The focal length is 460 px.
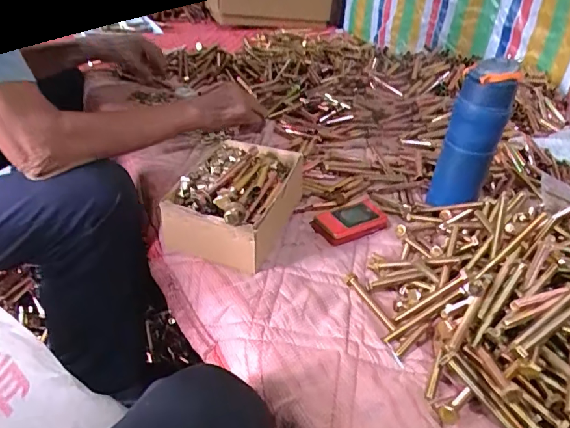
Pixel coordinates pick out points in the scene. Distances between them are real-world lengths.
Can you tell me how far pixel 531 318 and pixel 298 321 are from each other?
22.9 centimetres

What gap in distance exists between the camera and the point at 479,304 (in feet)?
1.535

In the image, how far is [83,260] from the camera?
67.4 centimetres

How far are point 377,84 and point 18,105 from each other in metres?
0.730

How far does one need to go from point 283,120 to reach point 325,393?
2.031 feet

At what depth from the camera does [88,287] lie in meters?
0.737

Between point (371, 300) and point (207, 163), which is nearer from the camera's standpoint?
point (371, 300)

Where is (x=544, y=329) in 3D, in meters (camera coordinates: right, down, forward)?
(0.244, 0.108, 0.432)

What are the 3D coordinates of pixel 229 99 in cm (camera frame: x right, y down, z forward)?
(-9.1, -19.0, 76.2)

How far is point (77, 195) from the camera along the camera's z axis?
1.949 feet

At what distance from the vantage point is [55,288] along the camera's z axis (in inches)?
28.33

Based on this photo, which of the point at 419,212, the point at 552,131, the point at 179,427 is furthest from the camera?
the point at 552,131

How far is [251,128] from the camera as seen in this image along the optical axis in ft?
2.656

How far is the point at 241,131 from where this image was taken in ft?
2.695

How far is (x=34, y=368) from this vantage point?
531 millimetres

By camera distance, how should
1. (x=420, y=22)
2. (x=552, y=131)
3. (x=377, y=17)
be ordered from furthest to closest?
(x=377, y=17) → (x=420, y=22) → (x=552, y=131)

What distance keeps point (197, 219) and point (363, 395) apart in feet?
0.872

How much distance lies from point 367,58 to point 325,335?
2.838ft

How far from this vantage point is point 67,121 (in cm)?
58.0

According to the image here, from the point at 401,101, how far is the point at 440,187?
1.085 feet

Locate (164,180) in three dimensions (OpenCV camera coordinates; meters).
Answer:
(-0.192, -0.053, 0.733)

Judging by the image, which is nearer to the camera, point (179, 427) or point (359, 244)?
point (179, 427)

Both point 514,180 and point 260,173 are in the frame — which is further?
point 514,180
